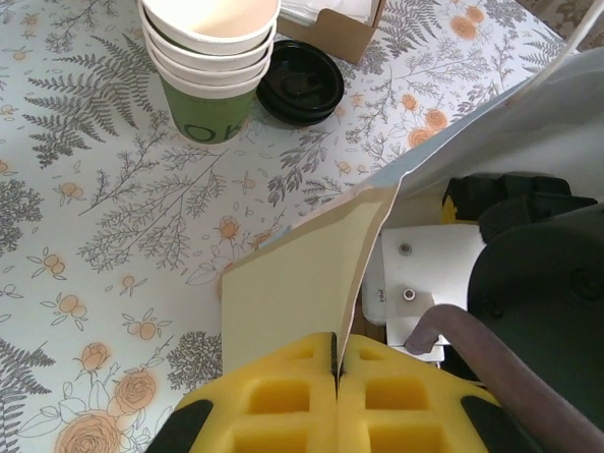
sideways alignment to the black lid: 1.2 inches to the left
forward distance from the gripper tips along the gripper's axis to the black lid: 13.8 inches
